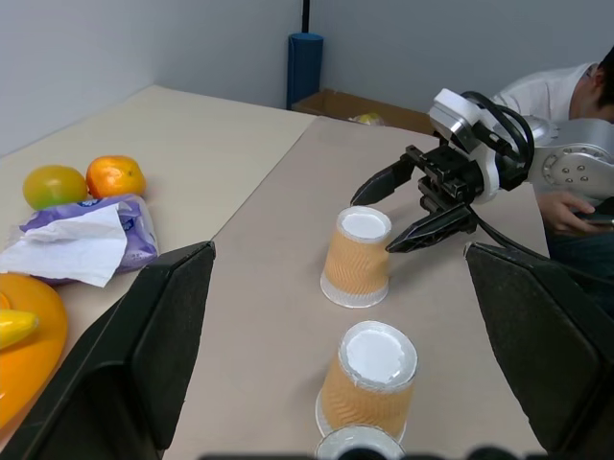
Operator: So how far away from us is the cup seen at 355,275 in this picture, in centimeters? Tell me briefly.
Robot: 36.5 cm, roughly.
Operator: Along its longest axis, how long is the cup seen at 355,275, in centimeters? Tell me briefly.
Robot: Around 10.1 cm, longest side.
Operator: Quick one: is the cup seen at 355,275 under 2.5 cm wide? Reply YES or NO.
Robot: NO.
